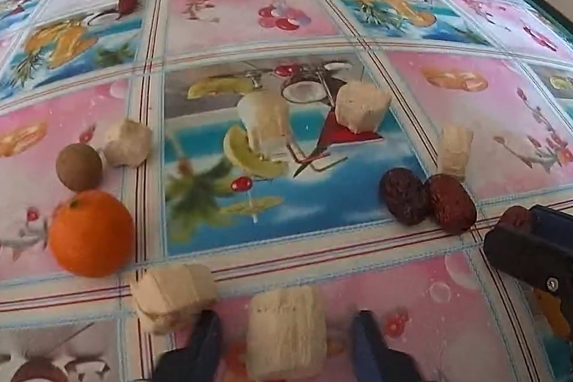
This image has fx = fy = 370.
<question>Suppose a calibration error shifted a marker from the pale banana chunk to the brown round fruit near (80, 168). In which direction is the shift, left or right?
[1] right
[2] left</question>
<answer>[2] left</answer>
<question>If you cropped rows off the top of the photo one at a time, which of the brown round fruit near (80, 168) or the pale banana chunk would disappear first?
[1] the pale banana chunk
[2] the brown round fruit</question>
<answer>[2] the brown round fruit</answer>
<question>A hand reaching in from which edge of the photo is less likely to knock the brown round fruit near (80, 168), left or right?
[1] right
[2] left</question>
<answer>[1] right</answer>
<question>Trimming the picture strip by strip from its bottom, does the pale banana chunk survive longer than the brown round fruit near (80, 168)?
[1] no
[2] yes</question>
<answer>[1] no</answer>
